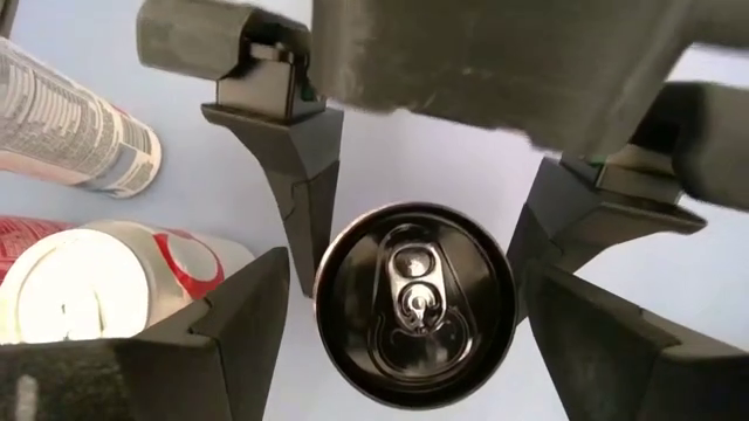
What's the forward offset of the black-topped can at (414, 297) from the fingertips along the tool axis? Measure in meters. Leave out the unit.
0.023

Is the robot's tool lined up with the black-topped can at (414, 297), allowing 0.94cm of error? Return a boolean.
False

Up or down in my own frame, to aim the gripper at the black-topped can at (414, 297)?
down

